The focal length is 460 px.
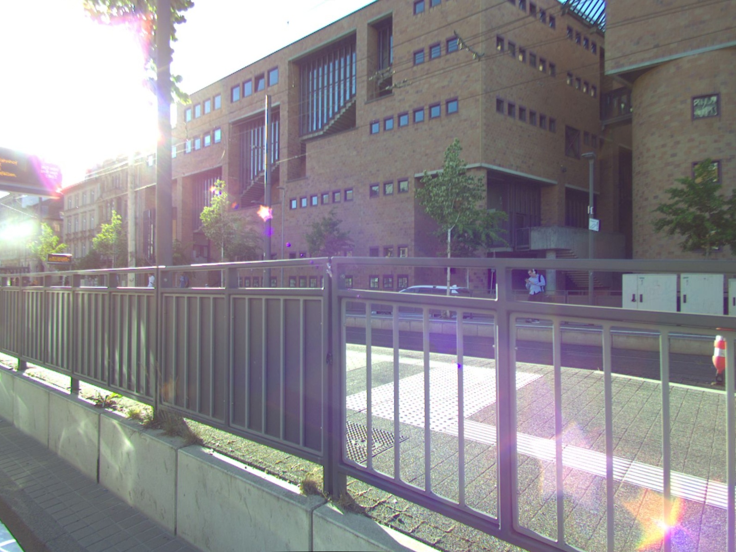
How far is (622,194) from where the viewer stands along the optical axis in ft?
142

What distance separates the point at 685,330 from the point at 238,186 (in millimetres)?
39765

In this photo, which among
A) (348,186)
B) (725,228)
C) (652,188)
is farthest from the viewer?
(348,186)

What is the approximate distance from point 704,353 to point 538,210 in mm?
26354

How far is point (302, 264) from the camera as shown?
36.9 meters

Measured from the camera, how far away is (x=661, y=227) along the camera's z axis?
70.8ft

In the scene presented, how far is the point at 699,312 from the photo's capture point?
11597 millimetres

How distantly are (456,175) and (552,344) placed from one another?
6.12 m

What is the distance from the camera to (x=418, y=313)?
16387 mm

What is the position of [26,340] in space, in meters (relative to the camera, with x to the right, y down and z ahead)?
(-3.43, 0.63, 4.36)

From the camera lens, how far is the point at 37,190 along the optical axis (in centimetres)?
854

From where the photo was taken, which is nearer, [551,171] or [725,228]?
[725,228]

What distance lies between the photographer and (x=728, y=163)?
2410 cm

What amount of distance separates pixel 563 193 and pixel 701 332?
2487 cm

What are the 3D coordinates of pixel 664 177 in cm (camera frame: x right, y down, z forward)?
(1562, -504, 2559)

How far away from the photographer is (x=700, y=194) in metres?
19.6

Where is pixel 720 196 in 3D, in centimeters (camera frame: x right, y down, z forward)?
(1412, -310, 1965)

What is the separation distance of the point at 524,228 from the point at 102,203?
173 feet

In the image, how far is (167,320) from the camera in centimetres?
1759

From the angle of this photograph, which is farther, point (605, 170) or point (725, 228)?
point (605, 170)

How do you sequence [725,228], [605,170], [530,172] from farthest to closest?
[605,170] > [530,172] > [725,228]

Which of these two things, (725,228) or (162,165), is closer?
(162,165)

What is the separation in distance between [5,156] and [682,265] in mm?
28426
